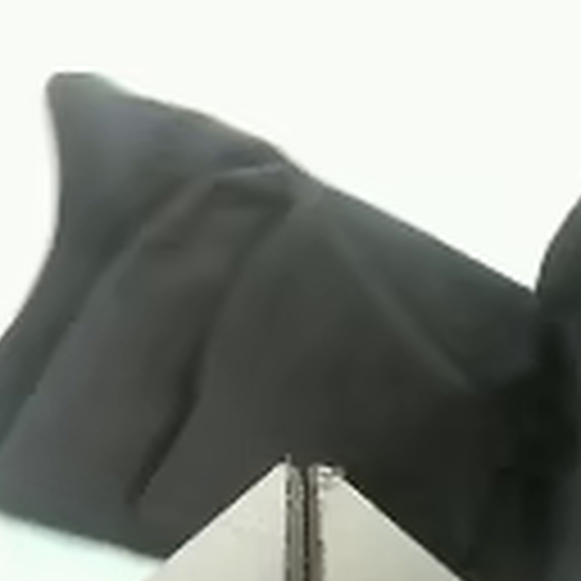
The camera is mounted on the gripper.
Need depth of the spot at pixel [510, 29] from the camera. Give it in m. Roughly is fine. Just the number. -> 0.59
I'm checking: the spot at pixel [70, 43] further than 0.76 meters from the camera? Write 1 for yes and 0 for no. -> 0
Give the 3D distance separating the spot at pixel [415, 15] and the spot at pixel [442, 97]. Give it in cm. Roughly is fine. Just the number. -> 4
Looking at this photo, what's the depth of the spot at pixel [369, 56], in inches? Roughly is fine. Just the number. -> 21
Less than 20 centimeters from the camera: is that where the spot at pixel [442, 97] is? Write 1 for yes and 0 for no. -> 0
